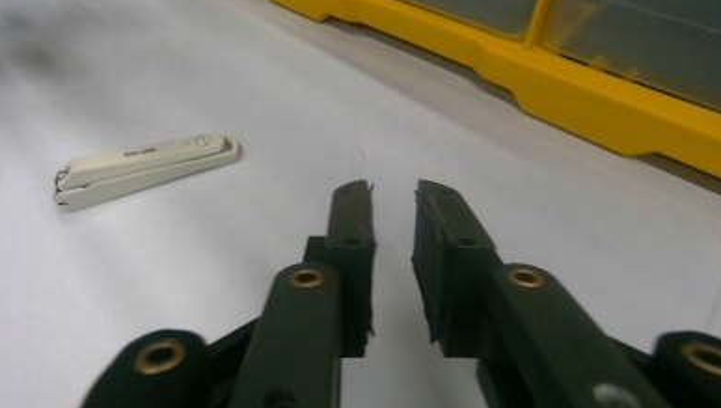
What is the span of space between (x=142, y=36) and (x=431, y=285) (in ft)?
0.840

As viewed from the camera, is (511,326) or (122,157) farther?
(122,157)

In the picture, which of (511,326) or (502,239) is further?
(502,239)

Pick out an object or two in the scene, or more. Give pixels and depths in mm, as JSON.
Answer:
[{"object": "nail clipper", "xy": [142, 168], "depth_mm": 166}]

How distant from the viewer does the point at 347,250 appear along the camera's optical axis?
7.8 centimetres

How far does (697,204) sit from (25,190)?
0.271 m

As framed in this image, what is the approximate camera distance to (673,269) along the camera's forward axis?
139 millimetres

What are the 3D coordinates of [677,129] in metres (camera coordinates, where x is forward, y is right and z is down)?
(0.151, 0.119, -0.028)

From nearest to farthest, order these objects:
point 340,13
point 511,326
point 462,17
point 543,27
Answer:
1. point 511,326
2. point 543,27
3. point 462,17
4. point 340,13

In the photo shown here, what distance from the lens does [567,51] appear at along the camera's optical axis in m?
0.175

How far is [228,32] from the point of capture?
25.3 cm

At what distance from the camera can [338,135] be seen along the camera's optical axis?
0.188 meters

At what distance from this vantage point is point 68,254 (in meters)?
0.146

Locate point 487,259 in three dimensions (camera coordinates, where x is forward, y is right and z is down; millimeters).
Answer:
(75, 23, 10)

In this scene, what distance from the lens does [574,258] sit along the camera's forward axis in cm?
14.3

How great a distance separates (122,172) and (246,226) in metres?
0.058

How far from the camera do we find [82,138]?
0.620ft

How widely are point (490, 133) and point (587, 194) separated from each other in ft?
0.162
